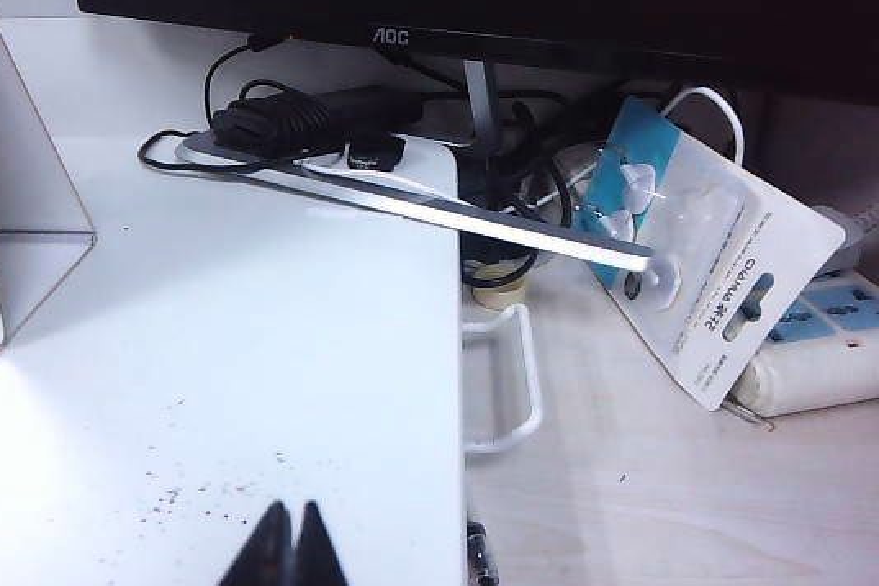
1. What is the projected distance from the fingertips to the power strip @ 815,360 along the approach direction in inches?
7.9 inches.
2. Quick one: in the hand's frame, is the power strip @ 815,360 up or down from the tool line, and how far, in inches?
6.0 inches down.
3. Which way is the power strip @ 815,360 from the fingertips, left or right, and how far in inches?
8.4 inches to the right.
